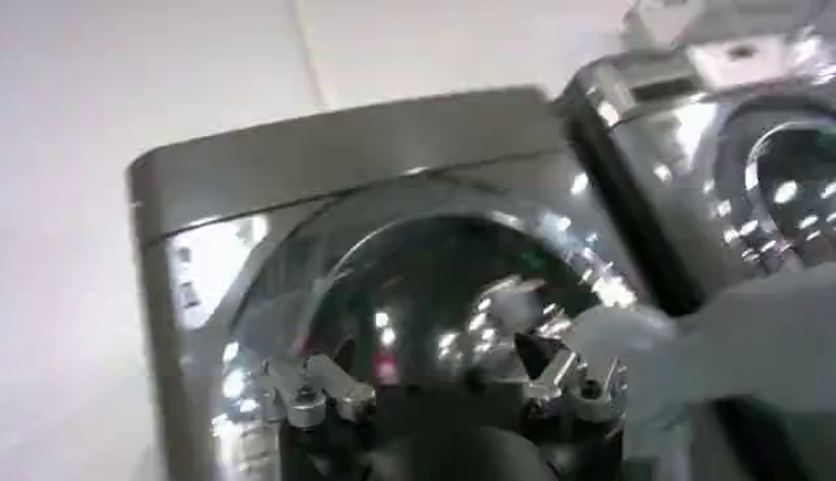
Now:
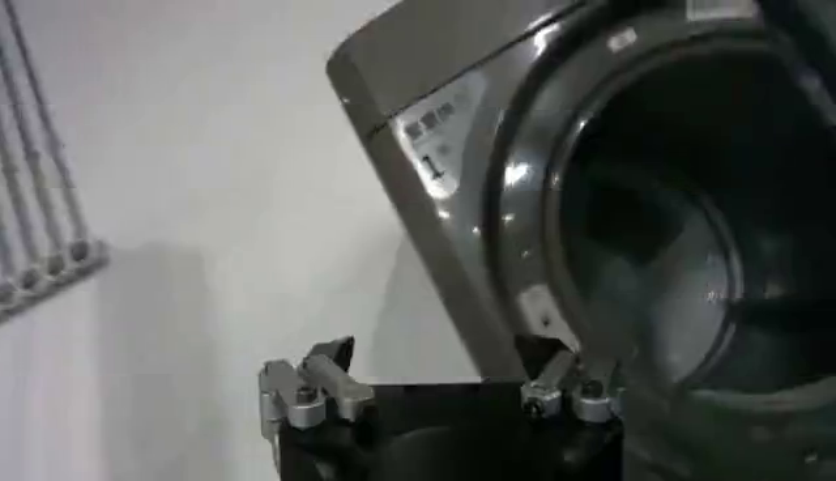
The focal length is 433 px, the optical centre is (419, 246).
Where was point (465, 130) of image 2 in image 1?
[241, 263]
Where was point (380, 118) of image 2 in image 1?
[160, 232]
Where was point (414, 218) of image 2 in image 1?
[161, 338]
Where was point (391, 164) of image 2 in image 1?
[157, 278]
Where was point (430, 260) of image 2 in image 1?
[162, 385]
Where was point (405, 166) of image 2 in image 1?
[170, 284]
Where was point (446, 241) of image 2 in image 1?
[183, 368]
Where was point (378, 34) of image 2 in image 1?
[191, 154]
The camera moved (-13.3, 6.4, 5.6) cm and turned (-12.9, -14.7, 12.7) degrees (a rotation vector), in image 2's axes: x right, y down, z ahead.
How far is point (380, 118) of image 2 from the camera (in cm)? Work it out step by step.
Same point in image 1: (160, 232)
Lens distortion: small
Corrected for the turn = (160, 232) rotated by (12.9, 14.7, -12.7) degrees = (282, 181)
Shift in x = 282 - 380 = -98 px
Pixels from centre = 282 - 419 = -137 px
Depth = (focal length · move right - pixels from centre · move ahead) / shift = (433 · (-13.3) - (-137) · 5.6) / (-98) = (-5758.9 - (-767.2)) / (-98) = -4991.7 / (-98) = 50.9 cm
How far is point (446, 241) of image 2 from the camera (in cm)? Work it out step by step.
Same point in image 1: (183, 368)
Lens distortion: small
Corrected for the turn = (183, 368) rotated by (12.9, 14.7, -12.7) degrees = (336, 292)
Shift in x = 336 - 446 = -110 px
Pixels from centre = 336 - 419 = -83 px
Depth = (focal length · move right - pixels from centre · move ahead) / shift = (433 · (-13.3) - (-83) · 5.6) / (-110) = (-5758.9 - (-464.8)) / (-110) = -5294.1 / (-110) = 48.1 cm
